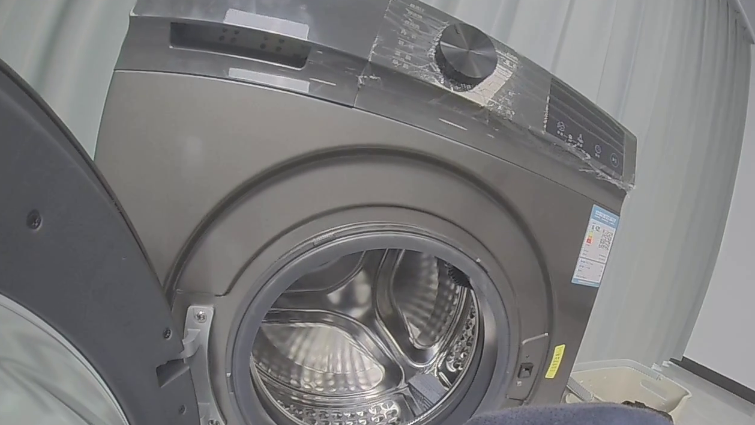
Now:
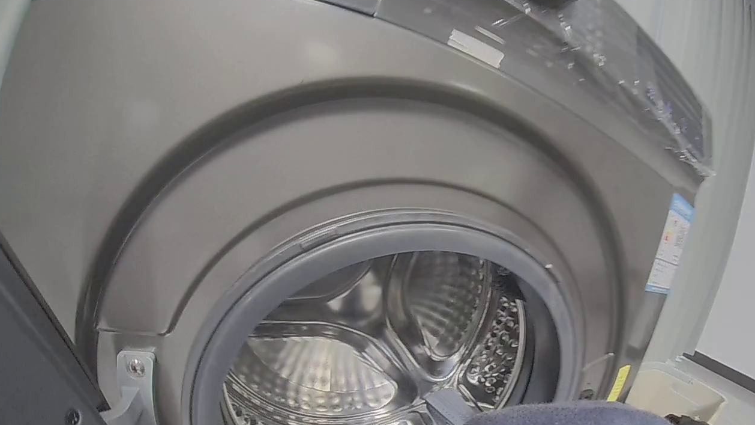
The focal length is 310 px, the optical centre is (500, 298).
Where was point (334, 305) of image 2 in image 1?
[333, 298]
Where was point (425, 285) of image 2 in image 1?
[412, 285]
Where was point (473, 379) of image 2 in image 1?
[450, 367]
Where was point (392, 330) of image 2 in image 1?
[381, 321]
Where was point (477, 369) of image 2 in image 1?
[453, 357]
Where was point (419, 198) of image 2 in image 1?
[387, 217]
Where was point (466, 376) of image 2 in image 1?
[445, 364]
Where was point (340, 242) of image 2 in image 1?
[338, 243]
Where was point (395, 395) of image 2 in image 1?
[383, 378]
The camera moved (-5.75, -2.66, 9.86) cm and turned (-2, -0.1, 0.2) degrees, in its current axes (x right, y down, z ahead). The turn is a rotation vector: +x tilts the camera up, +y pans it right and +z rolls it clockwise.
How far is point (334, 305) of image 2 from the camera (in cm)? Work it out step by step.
Same point in image 1: (333, 298)
Lens distortion: too large to triangulate
Depth: about 42.8 cm
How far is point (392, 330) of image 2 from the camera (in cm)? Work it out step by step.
Same point in image 1: (381, 321)
Lens distortion: small
With the camera's turn undone = (381, 321) rotated by (2, 0.1, -0.2) degrees = (382, 311)
Disparity in y = 311 - 330 = -19 px
Pixels from centre = 311 - 298 = 13 px
Depth = (focal length * move down - pixels from centre * move ahead) / disparity = (310 * (-2.66) - 13 * 9.86) / (-19) = (-824.6 - 128.18) / (-19) = -952.78 / (-19) = 50.1 cm
